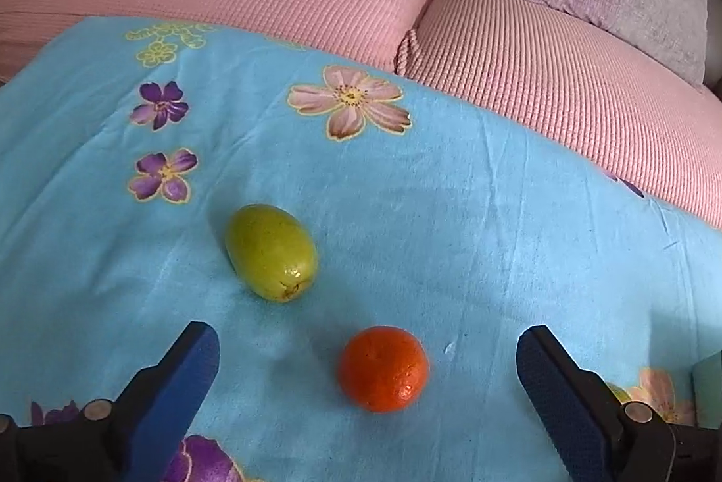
As far as I can tell, the blue floral cloth is 247 mm from the camera.
In reality, the orange is 40 mm wide.
The distance of the blue floral cloth at [457, 210] from the green fruit at [271, 253] is about 123 mm.
The green fruit sits 177 mm from the camera.
The camera sees the orange at a depth of 157 mm.
